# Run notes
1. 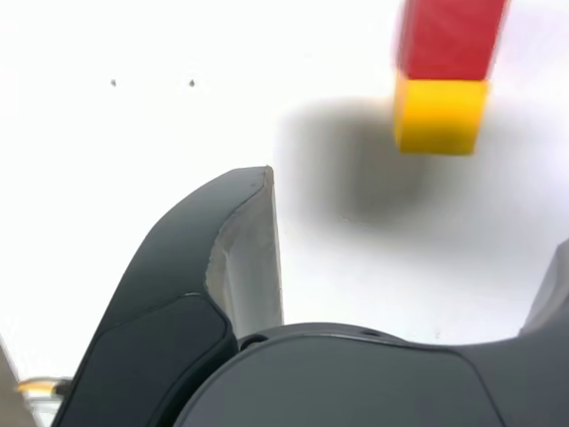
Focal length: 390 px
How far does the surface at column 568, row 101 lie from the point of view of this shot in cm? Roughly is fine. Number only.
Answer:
23
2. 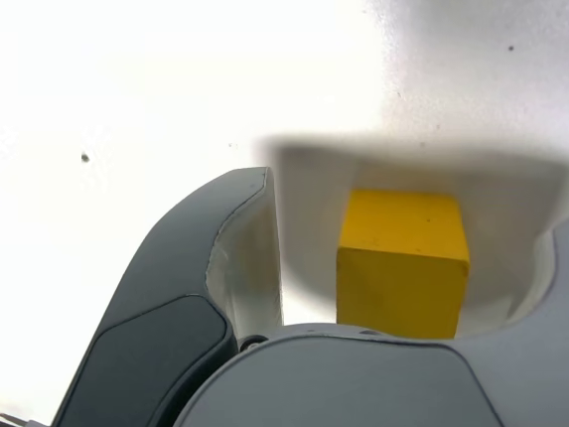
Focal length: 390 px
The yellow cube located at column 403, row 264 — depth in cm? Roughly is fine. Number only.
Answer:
12
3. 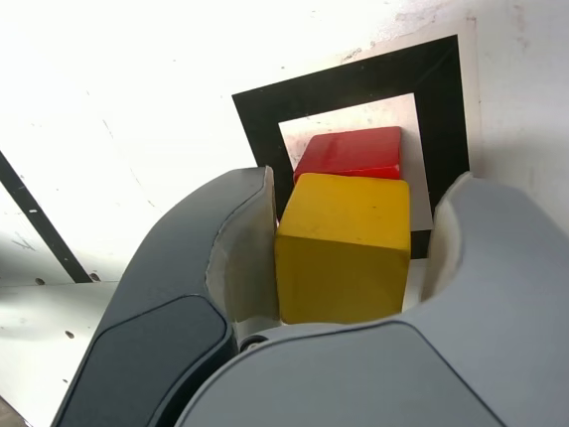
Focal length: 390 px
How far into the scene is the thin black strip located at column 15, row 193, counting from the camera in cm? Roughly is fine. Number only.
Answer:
26
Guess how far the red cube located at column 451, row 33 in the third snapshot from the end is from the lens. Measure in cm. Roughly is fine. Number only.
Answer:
19
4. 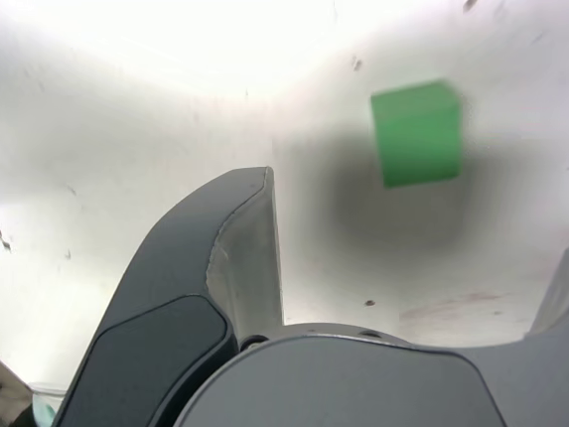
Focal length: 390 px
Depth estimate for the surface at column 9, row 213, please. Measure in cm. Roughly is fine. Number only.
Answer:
32
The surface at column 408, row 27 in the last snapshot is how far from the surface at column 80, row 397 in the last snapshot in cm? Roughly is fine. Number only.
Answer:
21
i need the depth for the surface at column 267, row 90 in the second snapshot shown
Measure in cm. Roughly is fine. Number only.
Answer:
14
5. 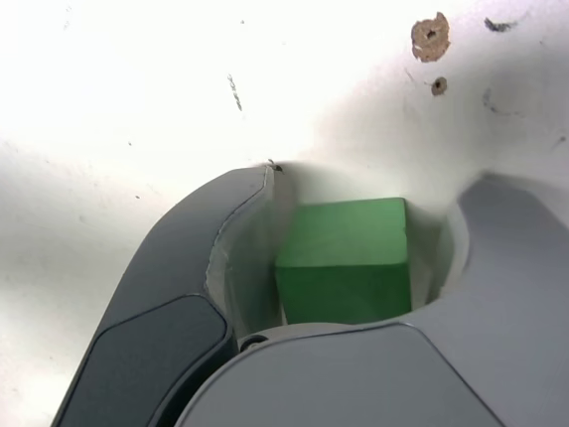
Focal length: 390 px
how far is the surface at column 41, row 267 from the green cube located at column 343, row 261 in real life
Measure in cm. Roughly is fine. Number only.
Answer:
18
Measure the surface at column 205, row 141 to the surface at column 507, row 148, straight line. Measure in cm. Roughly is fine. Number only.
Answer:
10
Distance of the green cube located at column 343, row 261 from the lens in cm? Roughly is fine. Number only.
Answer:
11
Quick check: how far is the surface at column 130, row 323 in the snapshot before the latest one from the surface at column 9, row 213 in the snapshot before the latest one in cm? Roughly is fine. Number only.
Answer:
32
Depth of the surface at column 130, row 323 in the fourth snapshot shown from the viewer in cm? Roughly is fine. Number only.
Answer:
7
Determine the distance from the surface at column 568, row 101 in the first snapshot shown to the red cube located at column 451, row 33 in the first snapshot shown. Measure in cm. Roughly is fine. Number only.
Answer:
10
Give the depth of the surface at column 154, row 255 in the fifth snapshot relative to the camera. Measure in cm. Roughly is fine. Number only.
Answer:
8
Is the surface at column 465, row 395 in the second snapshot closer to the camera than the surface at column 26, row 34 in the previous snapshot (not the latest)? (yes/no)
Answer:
Yes.
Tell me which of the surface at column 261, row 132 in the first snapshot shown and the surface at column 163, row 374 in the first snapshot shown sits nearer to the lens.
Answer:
surface at column 163, row 374 in the first snapshot shown
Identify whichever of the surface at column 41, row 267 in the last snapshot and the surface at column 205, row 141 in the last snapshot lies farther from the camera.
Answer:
surface at column 41, row 267 in the last snapshot
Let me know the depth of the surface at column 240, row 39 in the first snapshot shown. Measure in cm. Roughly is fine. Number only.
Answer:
24
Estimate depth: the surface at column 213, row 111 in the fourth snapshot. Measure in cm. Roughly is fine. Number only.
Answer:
24
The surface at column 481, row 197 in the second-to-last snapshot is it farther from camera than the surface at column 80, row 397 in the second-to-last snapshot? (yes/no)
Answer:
Yes.
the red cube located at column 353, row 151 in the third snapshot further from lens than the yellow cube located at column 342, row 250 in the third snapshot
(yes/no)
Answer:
Yes.
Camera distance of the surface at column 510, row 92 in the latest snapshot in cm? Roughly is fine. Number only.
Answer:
12
